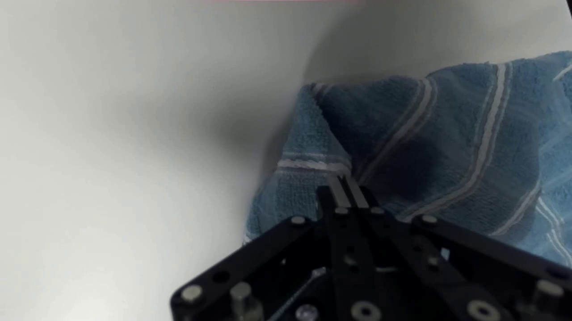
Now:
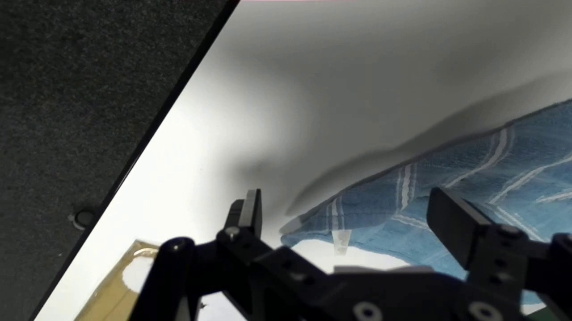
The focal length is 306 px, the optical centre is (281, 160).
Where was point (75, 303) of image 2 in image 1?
out of view
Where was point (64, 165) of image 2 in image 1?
out of view
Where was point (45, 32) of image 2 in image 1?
out of view
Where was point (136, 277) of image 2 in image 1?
out of view
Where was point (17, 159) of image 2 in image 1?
out of view
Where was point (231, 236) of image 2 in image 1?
on the gripper
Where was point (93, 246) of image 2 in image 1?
out of view
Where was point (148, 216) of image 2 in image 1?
out of view
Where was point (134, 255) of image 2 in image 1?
out of view
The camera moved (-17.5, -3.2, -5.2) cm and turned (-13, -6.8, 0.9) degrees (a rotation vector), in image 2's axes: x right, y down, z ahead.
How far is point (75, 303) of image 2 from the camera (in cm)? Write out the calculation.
In image 1: out of view, so can't triangulate
Estimated depth ≈ 31.7 cm
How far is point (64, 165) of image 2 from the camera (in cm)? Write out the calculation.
In image 1: out of view, so can't triangulate
Estimated depth ≈ 96.4 cm
